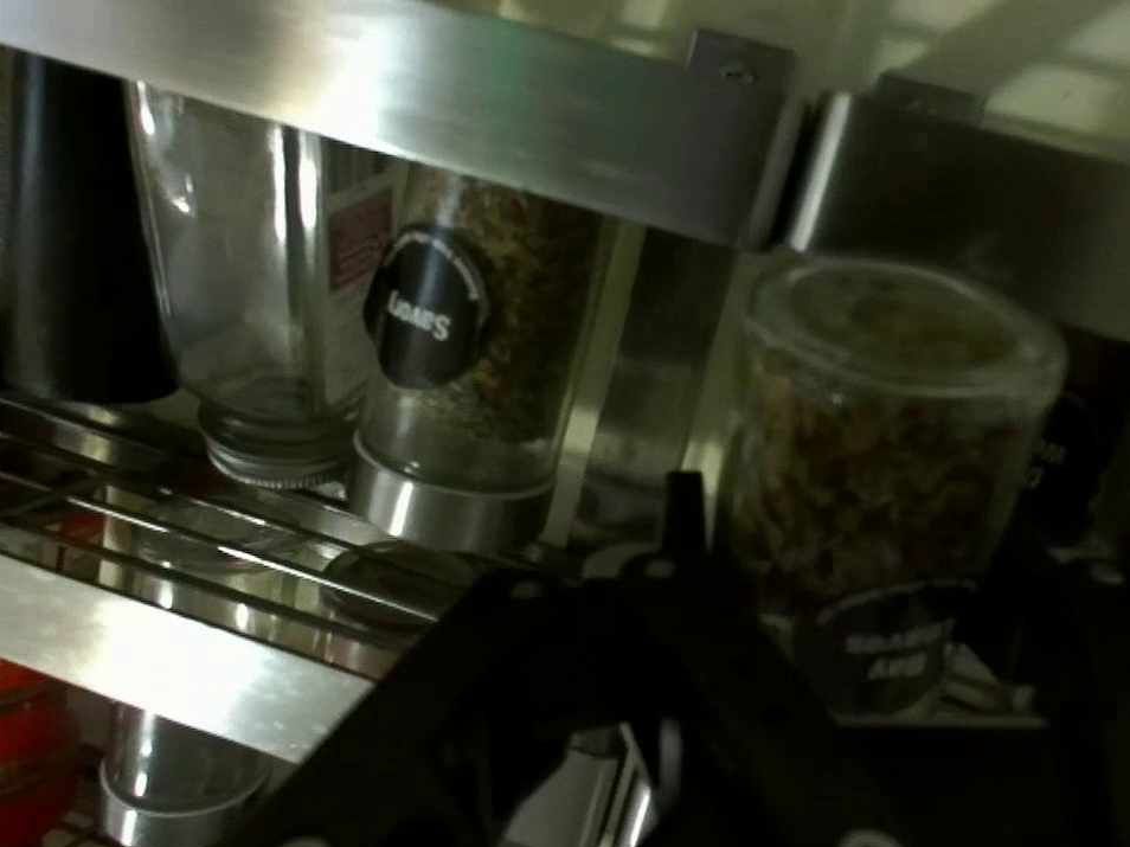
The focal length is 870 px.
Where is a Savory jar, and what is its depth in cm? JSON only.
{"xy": [476, 333], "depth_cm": 16.1}
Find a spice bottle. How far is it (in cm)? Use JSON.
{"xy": [881, 475], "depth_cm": 12.0}
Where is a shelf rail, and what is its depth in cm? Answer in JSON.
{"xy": [560, 119], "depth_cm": 13.7}
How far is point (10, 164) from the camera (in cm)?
18.8
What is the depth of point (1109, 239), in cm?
12.8
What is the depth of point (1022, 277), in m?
0.131
